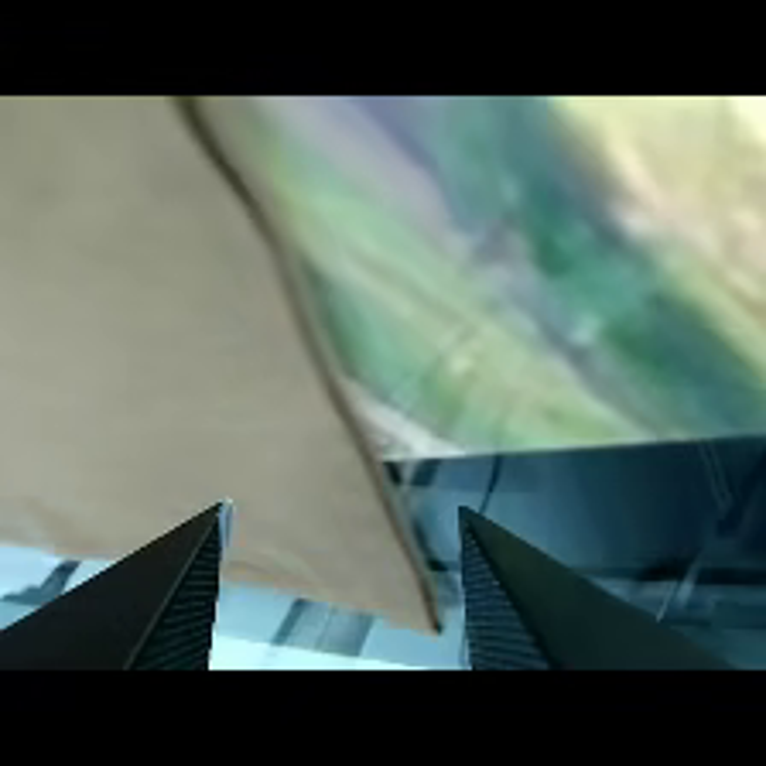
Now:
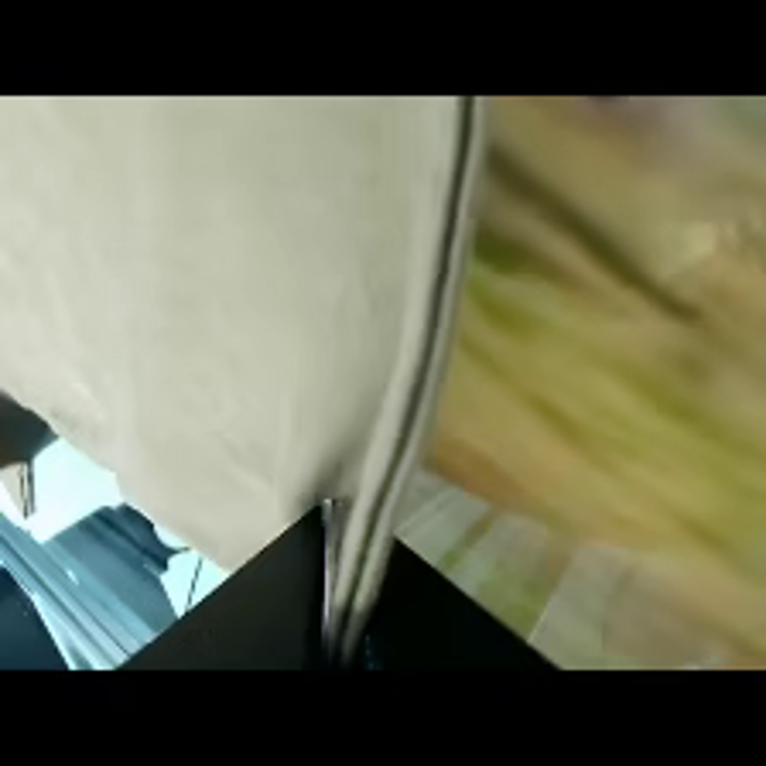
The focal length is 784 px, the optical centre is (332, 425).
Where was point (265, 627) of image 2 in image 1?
on the gripper
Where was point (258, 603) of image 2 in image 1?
on the gripper
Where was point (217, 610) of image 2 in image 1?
on the gripper
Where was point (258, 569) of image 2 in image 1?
on the gripper
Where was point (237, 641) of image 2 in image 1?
on the gripper
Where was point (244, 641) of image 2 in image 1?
on the gripper
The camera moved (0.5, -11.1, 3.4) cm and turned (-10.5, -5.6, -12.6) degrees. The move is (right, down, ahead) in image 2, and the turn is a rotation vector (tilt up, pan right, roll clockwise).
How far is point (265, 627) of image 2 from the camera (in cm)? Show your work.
Match in image 1: it moves with the camera, so can't triangulate
Estimated depth ≈ 13.5 cm
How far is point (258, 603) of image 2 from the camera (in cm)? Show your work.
Match in image 1: it moves with the camera, so can't triangulate
Estimated depth ≈ 14.3 cm
